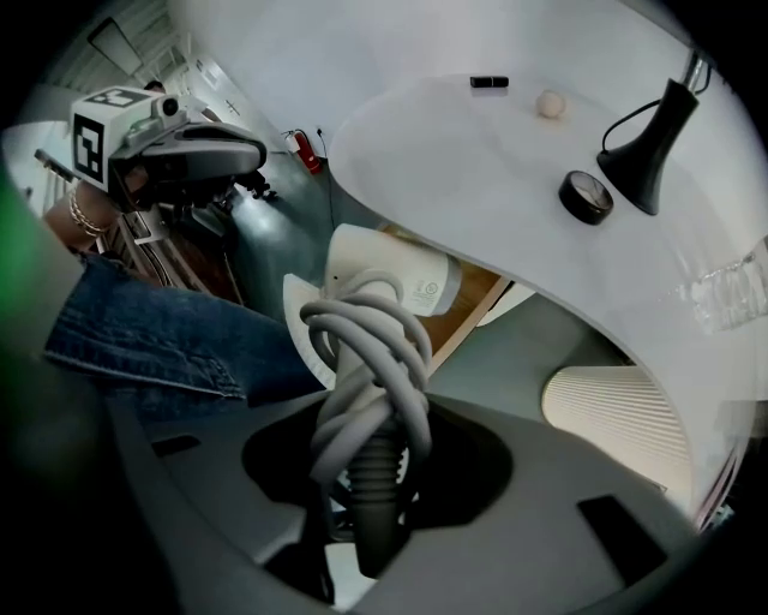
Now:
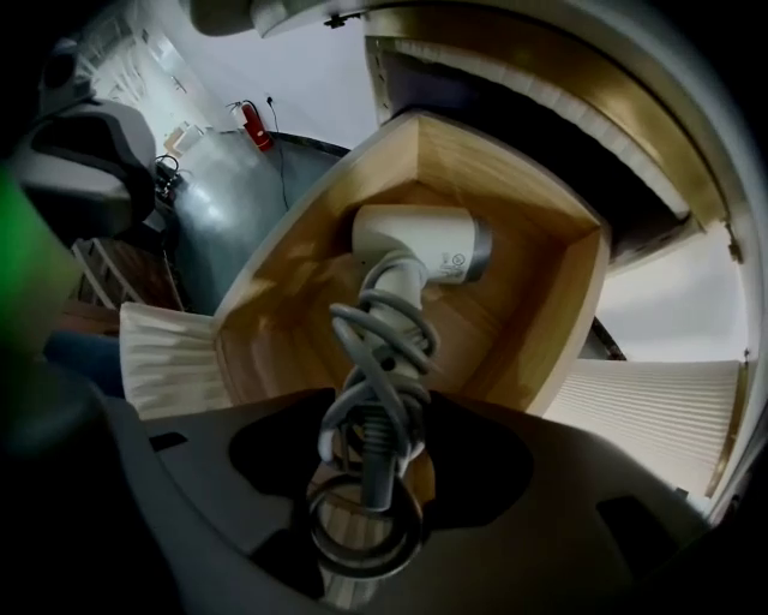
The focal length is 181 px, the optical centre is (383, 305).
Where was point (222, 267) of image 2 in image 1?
[280, 271]
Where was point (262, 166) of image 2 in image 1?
[312, 188]
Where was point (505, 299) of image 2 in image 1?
[475, 292]
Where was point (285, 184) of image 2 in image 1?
[332, 206]
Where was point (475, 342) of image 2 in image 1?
[455, 315]
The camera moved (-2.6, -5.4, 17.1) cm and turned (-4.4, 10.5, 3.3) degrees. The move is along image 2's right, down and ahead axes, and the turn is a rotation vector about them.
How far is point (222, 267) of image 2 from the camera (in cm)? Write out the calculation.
In image 1: (280, 271)
Lens distortion: too large to triangulate
Depth by eye ≈ 97.5 cm
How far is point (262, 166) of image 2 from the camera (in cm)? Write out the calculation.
In image 1: (312, 188)
Lens distortion: too large to triangulate
Depth by eye ≈ 110.2 cm
